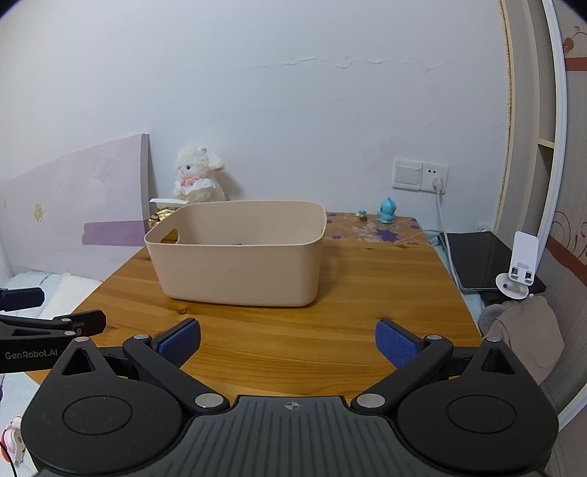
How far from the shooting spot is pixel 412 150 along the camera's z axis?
69.4 centimetres

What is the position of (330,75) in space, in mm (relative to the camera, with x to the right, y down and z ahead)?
(106, -506, 629)

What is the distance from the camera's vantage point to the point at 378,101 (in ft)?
2.112

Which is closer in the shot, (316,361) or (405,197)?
(316,361)

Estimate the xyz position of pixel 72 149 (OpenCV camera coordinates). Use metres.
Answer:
(-0.935, -0.468, 0.823)

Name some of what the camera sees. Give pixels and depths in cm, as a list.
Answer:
- dark tablet (484, 257): 61.9 cm

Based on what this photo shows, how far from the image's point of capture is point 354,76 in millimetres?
620

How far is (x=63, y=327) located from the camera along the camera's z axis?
0.123m

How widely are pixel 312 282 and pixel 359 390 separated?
0.580 feet

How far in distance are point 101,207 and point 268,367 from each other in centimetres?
90.4

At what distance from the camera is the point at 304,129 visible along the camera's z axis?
0.716 metres

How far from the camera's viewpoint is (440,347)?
0.081 m

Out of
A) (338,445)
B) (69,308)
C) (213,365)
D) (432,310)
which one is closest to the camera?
(338,445)

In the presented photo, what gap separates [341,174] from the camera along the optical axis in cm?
76.5

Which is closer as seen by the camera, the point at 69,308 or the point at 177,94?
the point at 177,94

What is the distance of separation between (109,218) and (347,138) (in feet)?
2.805

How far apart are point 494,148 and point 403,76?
363 millimetres

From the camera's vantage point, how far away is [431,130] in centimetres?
65.3
